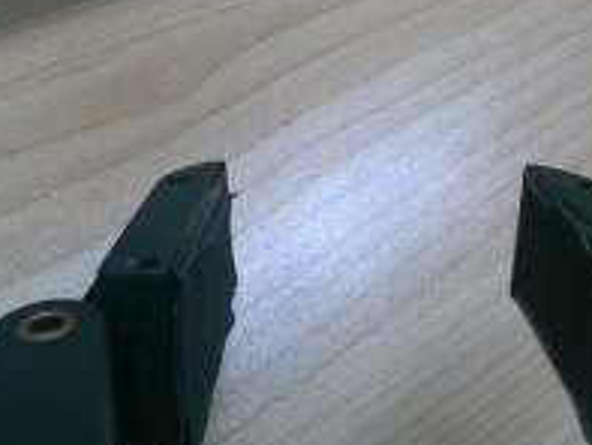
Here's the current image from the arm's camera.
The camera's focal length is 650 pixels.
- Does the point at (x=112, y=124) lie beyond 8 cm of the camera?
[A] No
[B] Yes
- B
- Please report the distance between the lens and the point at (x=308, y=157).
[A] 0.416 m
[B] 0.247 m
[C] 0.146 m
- C
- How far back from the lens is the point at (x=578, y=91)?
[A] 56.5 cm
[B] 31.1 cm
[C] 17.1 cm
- C
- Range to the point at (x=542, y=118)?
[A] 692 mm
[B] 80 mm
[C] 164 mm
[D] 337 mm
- C
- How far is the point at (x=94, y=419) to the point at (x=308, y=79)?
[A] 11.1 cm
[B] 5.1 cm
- A
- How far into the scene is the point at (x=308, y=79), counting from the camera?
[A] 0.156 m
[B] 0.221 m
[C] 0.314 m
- A
